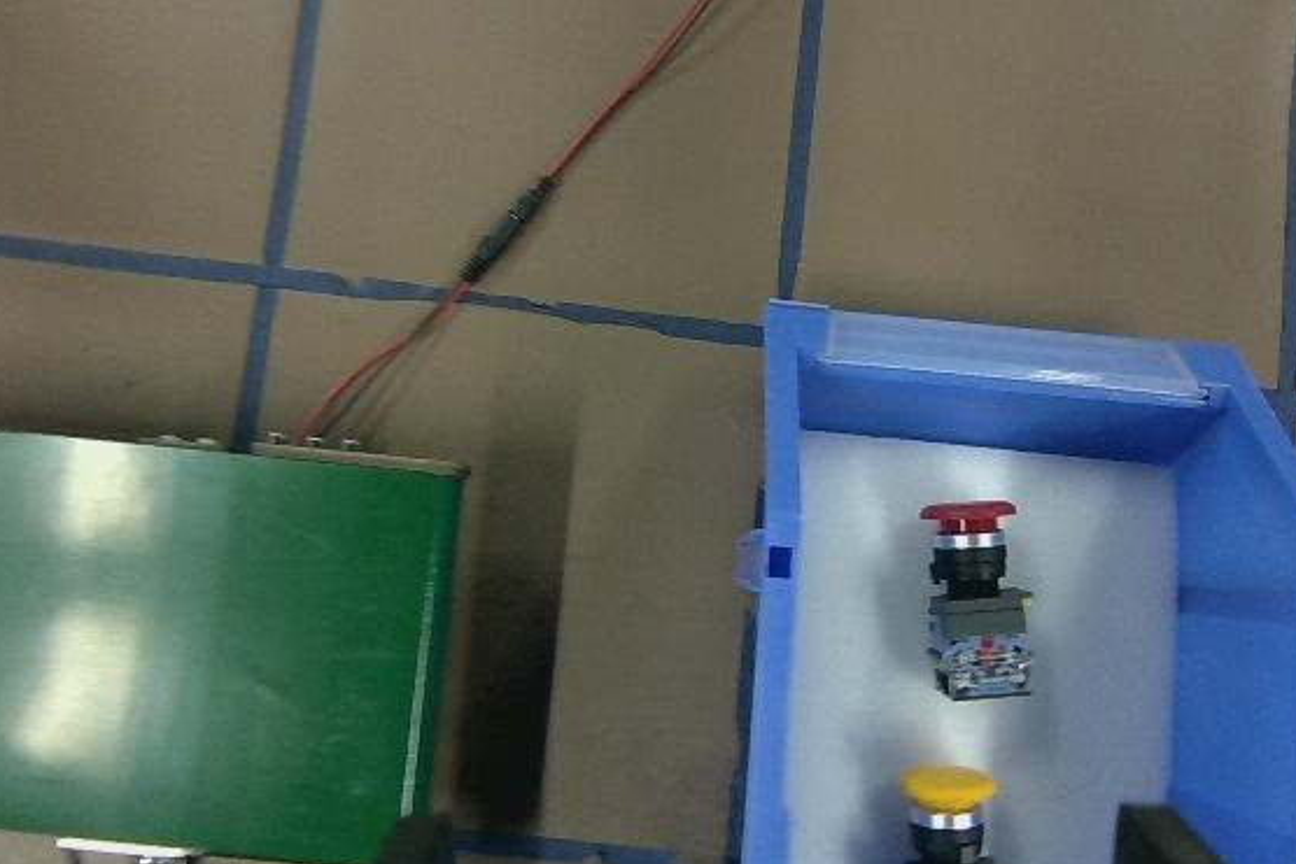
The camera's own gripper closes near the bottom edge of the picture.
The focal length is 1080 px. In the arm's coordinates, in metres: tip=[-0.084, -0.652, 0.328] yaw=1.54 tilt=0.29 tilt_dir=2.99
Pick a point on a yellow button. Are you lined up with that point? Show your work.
Yellow button: at (935, 788)
Where the gripper would land: (705, 700)
Offset right in the image ≈ 0.088 m
Offset up in the image ≈ -0.032 m
Image right, in the arm's axes = (cos(yaw), sin(yaw)) = (cos(1.54), sin(1.54)) = (0.031, 1.000)
Image up, in the arm's axes = (-sin(yaw), cos(yaw)) = (-1.000, 0.031)
Move = offset right · image right + offset up · image up = 0.088 · (0.031, 1.000) + (-0.032) · (-1.000, 0.031) = (0.035, 0.087) m
New position = tip + move = (-0.084, -0.652) + (0.035, 0.087) = (-0.049, -0.565) m
Distance to move = √(0.035² + 0.087²) = 0.094 m
Lined up (within 0.02 m)? 0.094 ≥ 0.02, so no
